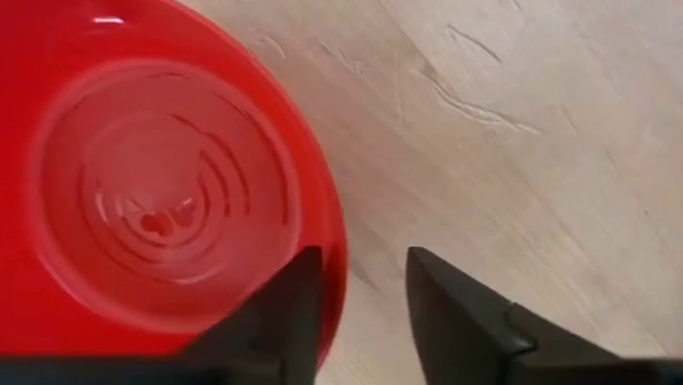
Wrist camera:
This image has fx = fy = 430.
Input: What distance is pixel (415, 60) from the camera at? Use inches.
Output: Somewhere near 5 in.
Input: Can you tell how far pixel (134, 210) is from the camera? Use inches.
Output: Roughly 5 in.
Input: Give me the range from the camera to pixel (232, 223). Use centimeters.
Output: Roughly 14 cm.
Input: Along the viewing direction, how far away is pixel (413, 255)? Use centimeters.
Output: About 10 cm from the camera.
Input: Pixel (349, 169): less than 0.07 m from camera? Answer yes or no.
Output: no
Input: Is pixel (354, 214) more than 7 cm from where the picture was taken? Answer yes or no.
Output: yes
